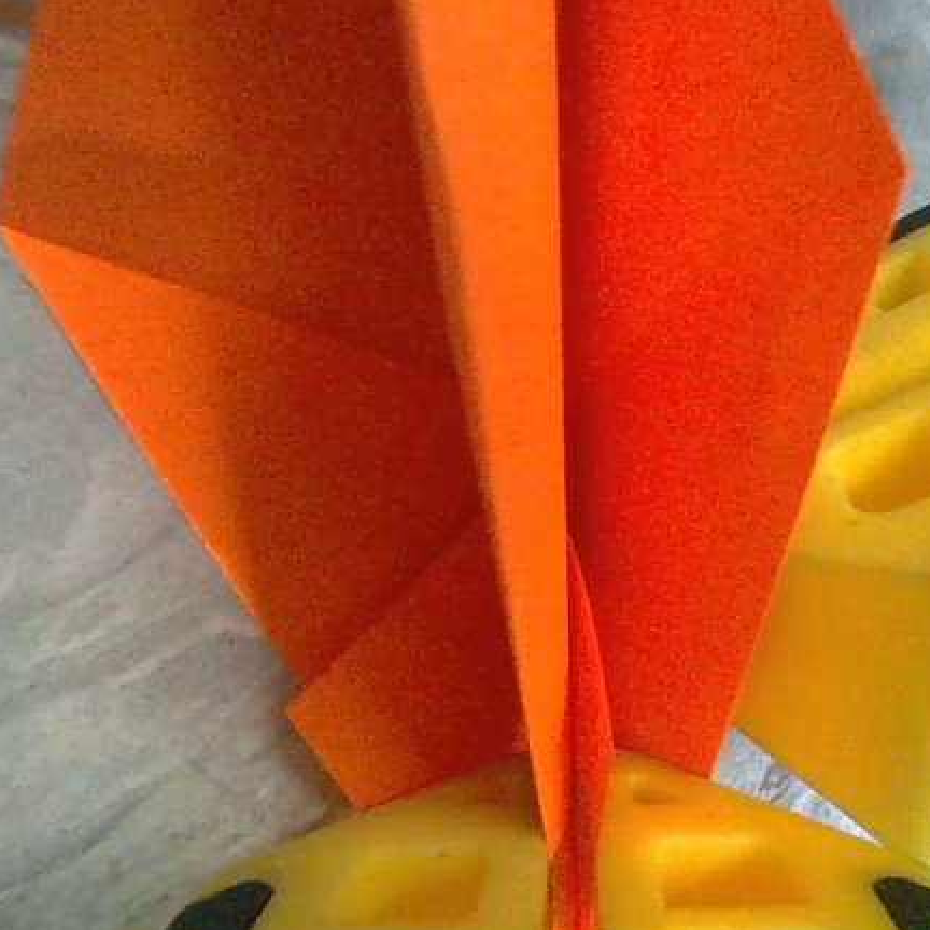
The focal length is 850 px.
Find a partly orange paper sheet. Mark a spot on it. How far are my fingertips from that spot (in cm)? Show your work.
Where the fingertips would meet: pixel (569, 797), depth ≈ 9.3 cm
Partly orange paper sheet: pixel (347, 196), depth ≈ 6.4 cm
Forward = object depth - fingertip depth = 6.4 - 9.3 = -2.9 cm
Right of the fingertips ≈ -1.7 cm
Down from the fingertips ≈ -5.6 cm
Total distance = √(forward² + right² + down²) = √((-2.9)² + (-1.7)² + (-5.6)²) = 6.5 cm
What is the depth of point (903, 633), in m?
0.063
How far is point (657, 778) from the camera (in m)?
0.081
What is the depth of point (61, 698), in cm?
6.2
